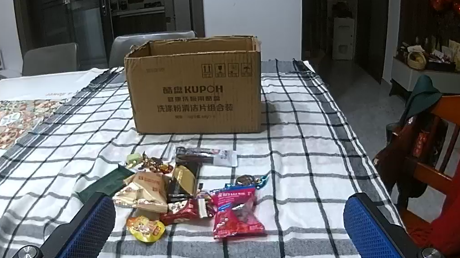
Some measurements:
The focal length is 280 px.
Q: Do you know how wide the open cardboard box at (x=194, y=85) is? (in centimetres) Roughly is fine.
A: 23 centimetres
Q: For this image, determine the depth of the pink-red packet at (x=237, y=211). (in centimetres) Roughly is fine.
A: 31 centimetres
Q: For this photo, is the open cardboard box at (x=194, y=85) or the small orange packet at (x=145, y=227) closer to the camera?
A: the small orange packet
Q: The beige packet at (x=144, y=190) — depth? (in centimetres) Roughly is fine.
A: 32 centimetres
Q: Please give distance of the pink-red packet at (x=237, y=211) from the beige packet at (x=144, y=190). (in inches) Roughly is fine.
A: 4 inches
